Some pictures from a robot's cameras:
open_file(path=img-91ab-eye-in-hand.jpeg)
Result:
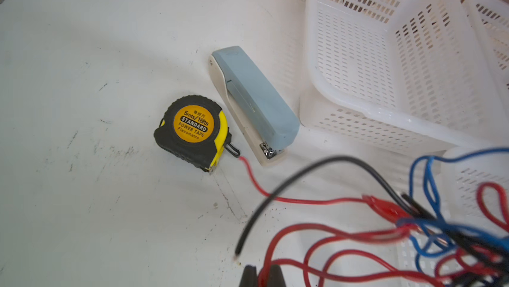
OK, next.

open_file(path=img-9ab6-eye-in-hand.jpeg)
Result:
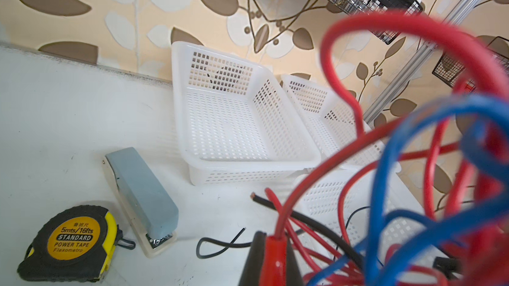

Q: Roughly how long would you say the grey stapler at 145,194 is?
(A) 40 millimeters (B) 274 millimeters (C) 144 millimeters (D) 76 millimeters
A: (C) 144 millimeters
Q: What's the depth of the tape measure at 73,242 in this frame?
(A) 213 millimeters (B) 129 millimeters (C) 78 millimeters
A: (A) 213 millimeters
